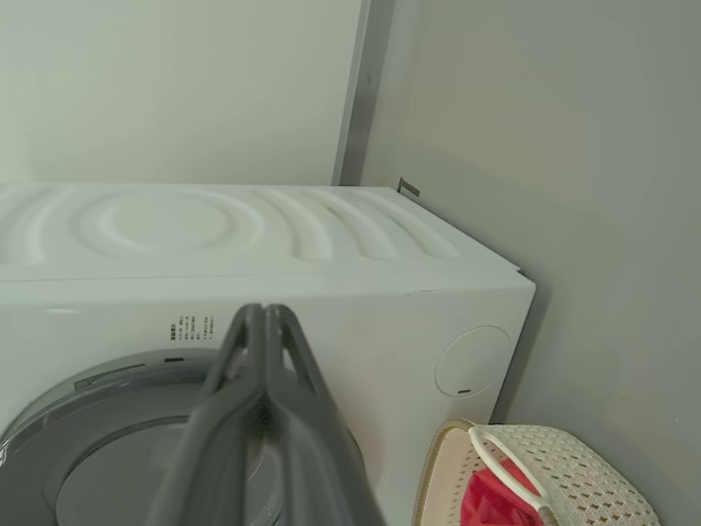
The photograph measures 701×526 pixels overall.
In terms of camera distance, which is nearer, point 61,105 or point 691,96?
point 691,96

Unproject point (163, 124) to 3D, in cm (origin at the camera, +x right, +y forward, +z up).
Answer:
(-34.2, 85.9, 25.8)

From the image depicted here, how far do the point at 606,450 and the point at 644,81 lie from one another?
34.0 centimetres

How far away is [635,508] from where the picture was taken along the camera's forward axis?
463 mm

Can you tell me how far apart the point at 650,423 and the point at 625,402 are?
28mm

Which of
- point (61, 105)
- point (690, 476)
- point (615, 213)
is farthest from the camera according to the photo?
point (61, 105)

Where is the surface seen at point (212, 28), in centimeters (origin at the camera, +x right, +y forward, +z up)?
(-24.1, 83.4, 41.4)

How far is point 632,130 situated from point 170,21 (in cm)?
70.2

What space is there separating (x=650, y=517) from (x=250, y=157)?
79.0 cm

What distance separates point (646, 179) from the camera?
484 millimetres

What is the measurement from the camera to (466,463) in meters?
0.611

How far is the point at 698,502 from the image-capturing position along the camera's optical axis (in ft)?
1.447

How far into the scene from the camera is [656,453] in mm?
471

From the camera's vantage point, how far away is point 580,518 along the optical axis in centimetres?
43.0

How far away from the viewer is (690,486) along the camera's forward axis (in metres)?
0.446

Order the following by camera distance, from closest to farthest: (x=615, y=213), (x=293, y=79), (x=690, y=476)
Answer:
(x=690, y=476) < (x=615, y=213) < (x=293, y=79)

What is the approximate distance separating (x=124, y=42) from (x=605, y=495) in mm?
892

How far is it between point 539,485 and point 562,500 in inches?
0.78

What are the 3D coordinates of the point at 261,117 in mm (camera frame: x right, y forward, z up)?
(-171, 934, 281)

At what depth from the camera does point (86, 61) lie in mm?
767

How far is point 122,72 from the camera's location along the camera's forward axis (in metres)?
0.798

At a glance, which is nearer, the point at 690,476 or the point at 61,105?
the point at 690,476
